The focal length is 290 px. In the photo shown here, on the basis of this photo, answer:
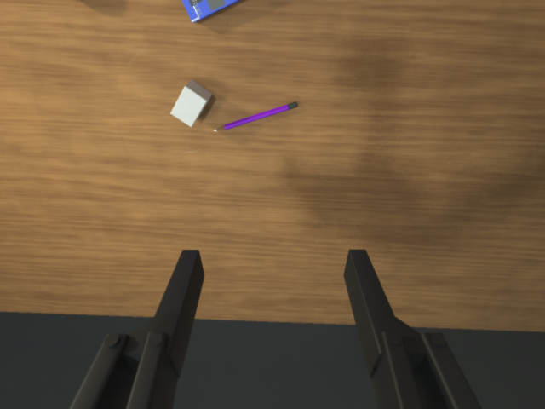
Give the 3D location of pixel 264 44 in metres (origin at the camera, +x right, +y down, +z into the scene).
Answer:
(-0.009, -0.184, 0.334)

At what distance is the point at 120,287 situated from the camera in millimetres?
584

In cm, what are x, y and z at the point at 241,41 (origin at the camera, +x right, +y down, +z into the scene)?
(-3.6, -18.8, 33.2)

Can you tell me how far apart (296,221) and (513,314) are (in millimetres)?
524

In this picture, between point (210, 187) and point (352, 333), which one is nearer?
point (210, 187)

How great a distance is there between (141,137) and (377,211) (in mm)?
371

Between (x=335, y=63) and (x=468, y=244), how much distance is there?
38.5 cm

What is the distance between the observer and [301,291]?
1.898ft

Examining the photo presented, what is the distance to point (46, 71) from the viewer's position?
0.355 m

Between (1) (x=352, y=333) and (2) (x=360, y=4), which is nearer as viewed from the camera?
(2) (x=360, y=4)

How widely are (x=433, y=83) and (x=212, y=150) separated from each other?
0.296 metres

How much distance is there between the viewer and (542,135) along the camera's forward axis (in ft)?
1.267

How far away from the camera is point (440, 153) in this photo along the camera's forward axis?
0.405 m

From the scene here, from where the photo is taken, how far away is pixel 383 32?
324mm

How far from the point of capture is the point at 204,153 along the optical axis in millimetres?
413

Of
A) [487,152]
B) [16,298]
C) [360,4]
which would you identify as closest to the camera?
[360,4]

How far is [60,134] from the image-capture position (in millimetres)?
401
